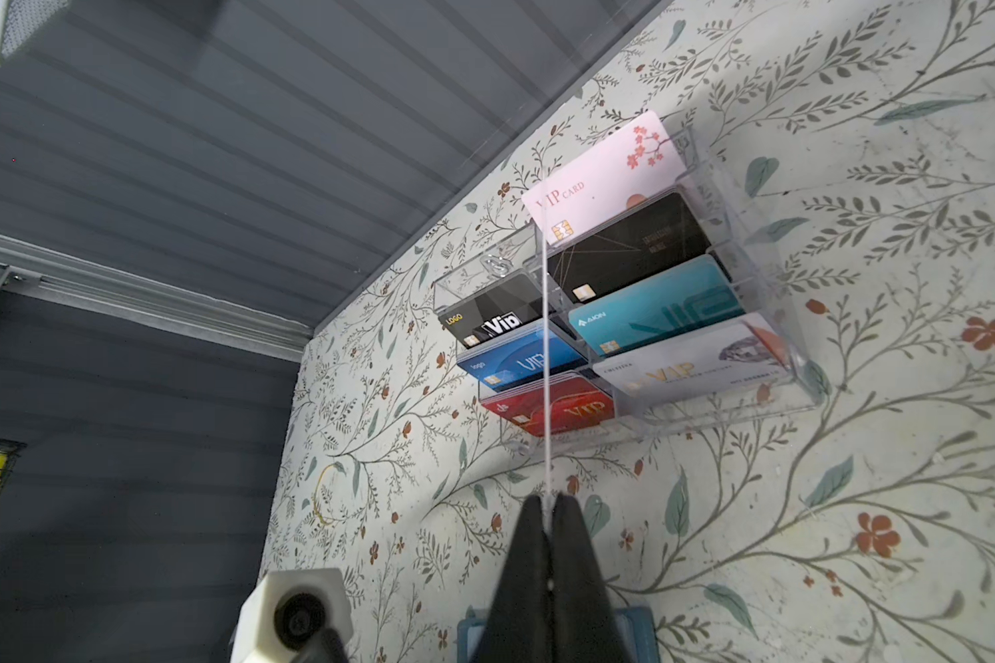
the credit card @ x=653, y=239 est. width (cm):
3.3
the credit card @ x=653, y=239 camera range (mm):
218
